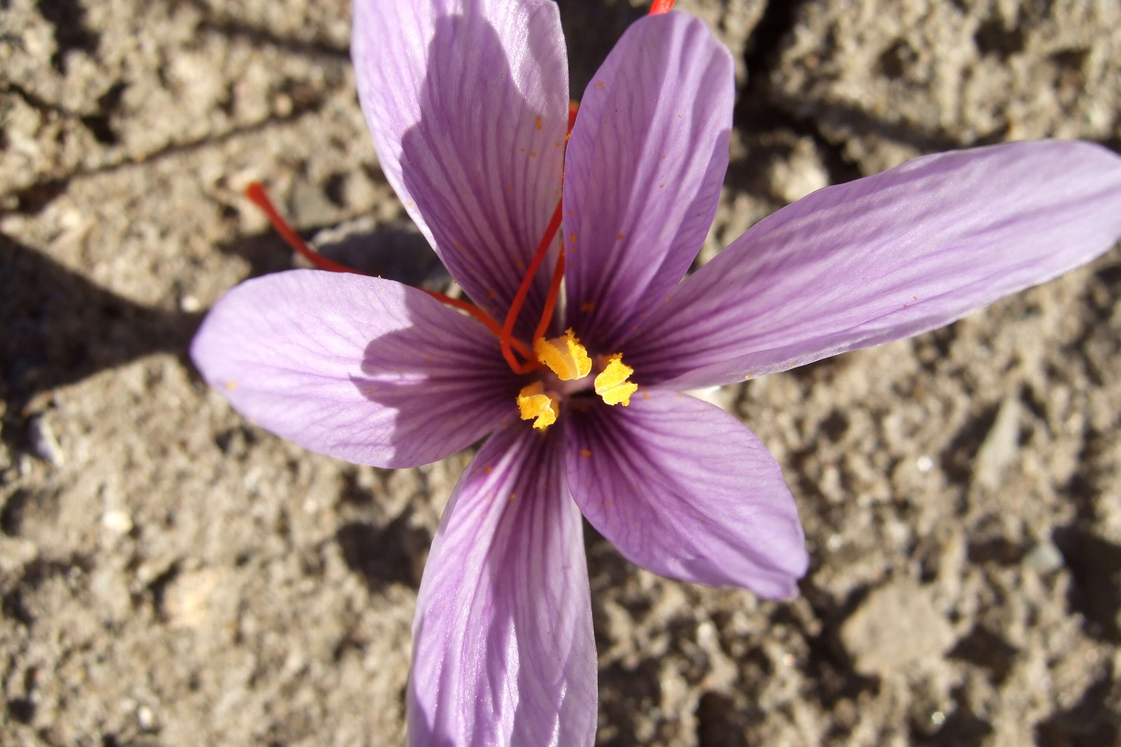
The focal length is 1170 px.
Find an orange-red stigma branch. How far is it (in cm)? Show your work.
Position in the image: (335, 266)
Edge pixels: (245, 195), (532, 354)
Apparent span = √((532 - 245)² + (354 - 195)²) = 328 px
True span ≈ 3.5 cm
Depth = focal length · true span / apparent span = 1170 · 3.5 / 328 = 12.5 cm
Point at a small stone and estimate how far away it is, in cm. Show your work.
Position in the image: (895, 630)
Edge pixels: (842, 644), (944, 617)
Apparent span = √((944 - 842)² + (644 - 617)²) = 106 px
True span ≈ 1.2 cm
Depth = focal length · true span / apparent span = 1170 · 1.2 / 106 = 13.2 cm
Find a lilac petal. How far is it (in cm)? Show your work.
Position in the image: (645, 170)
Edge pixels: (601, 348), (685, 16)
Apparent span = √((685 - 601)² + (348 - 16)²) = 342 px
True span ≈ 2.8 cm
Depth = focal length · true span / apparent span = 1170 · 2.8 / 342 = 9.6 cm
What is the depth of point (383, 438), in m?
0.096
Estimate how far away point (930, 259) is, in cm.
9.1
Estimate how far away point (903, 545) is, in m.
0.138
